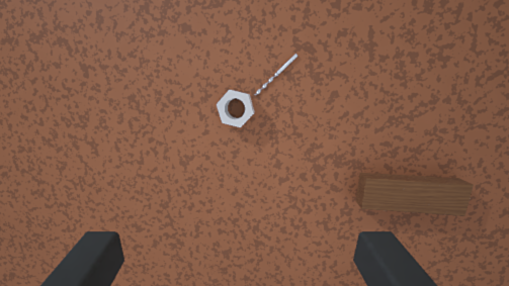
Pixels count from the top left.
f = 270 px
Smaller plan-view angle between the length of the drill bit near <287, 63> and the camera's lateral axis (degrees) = 43
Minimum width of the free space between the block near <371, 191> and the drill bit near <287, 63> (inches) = 6.1
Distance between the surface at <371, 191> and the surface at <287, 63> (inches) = 6.9
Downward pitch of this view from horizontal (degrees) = 79
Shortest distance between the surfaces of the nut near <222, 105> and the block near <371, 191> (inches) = 5.9
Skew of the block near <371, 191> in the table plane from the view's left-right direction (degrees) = 2
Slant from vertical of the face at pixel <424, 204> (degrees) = 90
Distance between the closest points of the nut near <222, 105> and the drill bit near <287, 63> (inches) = 0.2
